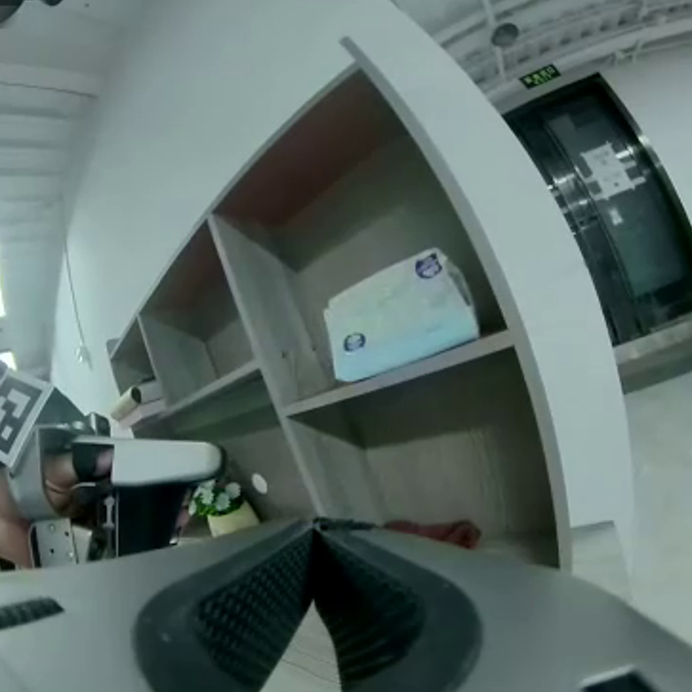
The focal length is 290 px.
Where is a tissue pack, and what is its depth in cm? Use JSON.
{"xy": [401, 319], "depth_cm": 25.3}
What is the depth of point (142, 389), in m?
0.574
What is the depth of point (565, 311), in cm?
24.6
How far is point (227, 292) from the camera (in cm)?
54.5
